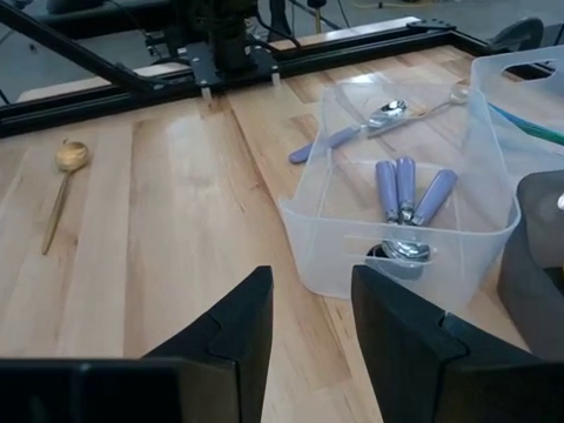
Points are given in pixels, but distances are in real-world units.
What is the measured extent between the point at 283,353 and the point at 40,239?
262mm

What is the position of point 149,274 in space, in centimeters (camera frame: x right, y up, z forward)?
(-10.8, -5.1, 31.0)

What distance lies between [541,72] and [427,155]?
0.238 meters

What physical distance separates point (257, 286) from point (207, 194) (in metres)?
0.305

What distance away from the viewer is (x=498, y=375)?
0.158 ft

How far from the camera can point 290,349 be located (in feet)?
0.815

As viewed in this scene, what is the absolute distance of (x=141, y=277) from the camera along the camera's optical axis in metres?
0.308

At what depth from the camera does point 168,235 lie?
1.128 feet

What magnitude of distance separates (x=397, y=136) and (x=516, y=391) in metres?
0.416

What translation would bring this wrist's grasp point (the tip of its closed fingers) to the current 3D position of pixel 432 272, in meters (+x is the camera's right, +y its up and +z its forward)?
(0.082, -0.018, 0.124)

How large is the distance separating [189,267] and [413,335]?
264 mm

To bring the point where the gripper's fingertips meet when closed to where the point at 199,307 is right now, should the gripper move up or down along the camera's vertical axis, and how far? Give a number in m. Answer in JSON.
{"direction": "down", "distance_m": 0.052}

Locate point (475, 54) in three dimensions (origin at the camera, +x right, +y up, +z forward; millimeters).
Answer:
(297, 241, 582)

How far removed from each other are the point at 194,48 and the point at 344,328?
58.2 centimetres

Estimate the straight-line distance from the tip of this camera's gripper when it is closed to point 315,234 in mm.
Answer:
124

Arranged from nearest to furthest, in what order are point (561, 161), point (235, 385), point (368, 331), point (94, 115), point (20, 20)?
1. point (235, 385)
2. point (368, 331)
3. point (561, 161)
4. point (20, 20)
5. point (94, 115)

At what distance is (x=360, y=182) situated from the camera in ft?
1.233

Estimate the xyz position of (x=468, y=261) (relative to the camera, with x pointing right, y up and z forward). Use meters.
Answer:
(0.106, -0.029, 0.217)

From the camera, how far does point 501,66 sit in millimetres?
385

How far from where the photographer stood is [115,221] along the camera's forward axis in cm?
36.5

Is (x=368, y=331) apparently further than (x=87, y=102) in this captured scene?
No

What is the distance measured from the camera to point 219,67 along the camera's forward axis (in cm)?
57.4

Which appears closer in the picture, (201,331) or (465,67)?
(201,331)

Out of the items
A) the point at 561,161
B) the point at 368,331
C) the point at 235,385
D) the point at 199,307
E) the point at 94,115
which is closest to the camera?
the point at 235,385

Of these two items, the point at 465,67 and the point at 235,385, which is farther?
the point at 465,67

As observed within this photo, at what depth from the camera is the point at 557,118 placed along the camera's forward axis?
0.425 m

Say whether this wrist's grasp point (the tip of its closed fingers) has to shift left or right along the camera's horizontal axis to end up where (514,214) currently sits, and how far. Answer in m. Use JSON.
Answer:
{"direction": "right", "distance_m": 0.121}
